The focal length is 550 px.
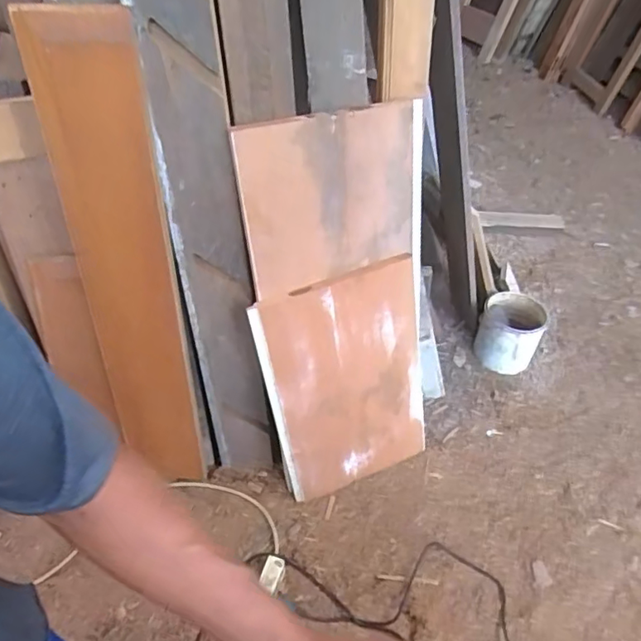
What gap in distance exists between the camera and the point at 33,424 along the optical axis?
350 mm

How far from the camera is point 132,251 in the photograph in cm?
101.0

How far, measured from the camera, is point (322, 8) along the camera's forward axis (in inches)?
33.74

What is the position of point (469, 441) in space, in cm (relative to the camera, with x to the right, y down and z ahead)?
(39.7, 32.2, 145.7)

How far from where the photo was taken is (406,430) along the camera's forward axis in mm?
1334

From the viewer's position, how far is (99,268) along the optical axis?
1043 mm

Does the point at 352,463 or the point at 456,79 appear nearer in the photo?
the point at 456,79

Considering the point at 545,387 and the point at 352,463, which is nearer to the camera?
the point at 352,463

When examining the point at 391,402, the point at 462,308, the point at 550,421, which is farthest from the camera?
the point at 462,308

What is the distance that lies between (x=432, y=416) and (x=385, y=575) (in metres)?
0.46

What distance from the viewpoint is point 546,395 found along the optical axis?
1.55 metres

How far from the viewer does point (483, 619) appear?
1181 mm

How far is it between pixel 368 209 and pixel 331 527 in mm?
754

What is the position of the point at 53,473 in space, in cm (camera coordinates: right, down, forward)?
(-18.2, 10.4, 37.3)

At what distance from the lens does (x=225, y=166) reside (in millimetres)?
931

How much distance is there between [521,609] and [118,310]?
106.3 cm

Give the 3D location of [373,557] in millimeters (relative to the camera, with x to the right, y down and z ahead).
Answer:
(120, 539, 1247)

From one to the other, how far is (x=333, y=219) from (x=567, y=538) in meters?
0.93

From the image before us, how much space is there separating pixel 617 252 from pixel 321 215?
1.56 m

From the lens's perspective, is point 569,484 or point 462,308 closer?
point 569,484

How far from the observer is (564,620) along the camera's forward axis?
1.17 metres

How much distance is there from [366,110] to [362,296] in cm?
35.7

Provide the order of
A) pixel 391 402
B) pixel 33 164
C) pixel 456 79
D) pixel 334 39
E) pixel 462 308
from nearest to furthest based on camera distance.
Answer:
pixel 334 39 → pixel 33 164 → pixel 456 79 → pixel 391 402 → pixel 462 308
